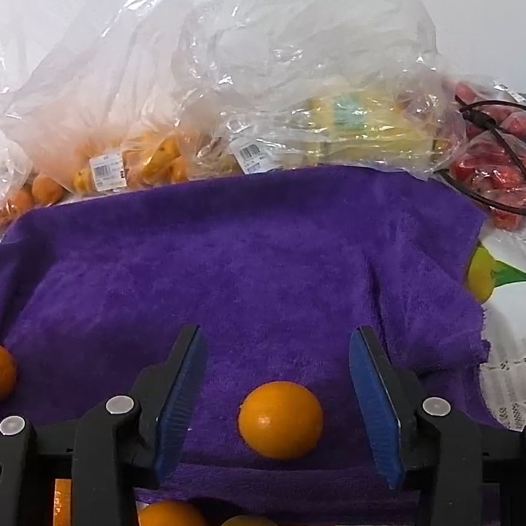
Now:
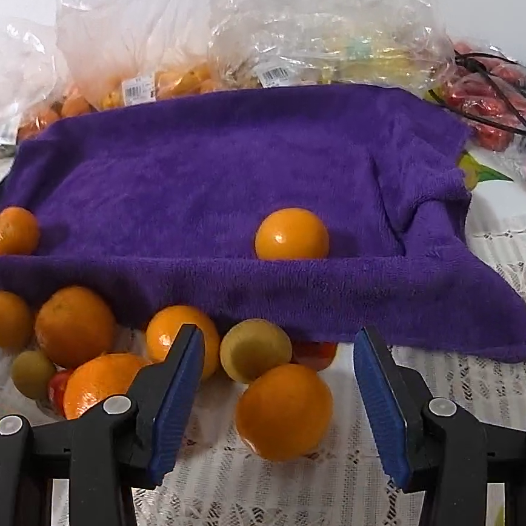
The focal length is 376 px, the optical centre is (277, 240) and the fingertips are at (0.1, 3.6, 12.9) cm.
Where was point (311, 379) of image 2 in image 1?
out of view
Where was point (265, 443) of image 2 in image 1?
out of view
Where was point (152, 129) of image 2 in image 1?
[123, 226]
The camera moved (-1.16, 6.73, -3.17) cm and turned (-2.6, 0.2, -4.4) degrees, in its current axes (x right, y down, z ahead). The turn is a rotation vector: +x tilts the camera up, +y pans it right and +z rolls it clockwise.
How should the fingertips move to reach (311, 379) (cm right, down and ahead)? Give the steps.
Same point in image 1: out of view, so can't triangulate
Estimated depth ≈ 12.3 cm
Right of the camera ≈ 1.2 cm
Down from the camera ≈ 4.8 cm
Offset = (right, down, depth) - fingertips = (1.2, 4.8, 12.3) - (0.1, 3.6, 12.9) = (1.1, 1.2, -0.6) cm
Would the fingertips close on that exact spot? yes
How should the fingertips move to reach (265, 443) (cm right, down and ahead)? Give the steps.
Same point in image 1: out of view, so can't triangulate
Estimated depth ≈ 11.1 cm
Right of the camera ≈ -0.4 cm
Down from the camera ≈ 6.7 cm
Offset = (right, down, depth) - fingertips = (-0.4, 6.7, 11.1) - (0.1, 3.6, 12.9) = (-0.5, 3.1, -1.8) cm
Would the fingertips close on that exact spot? no
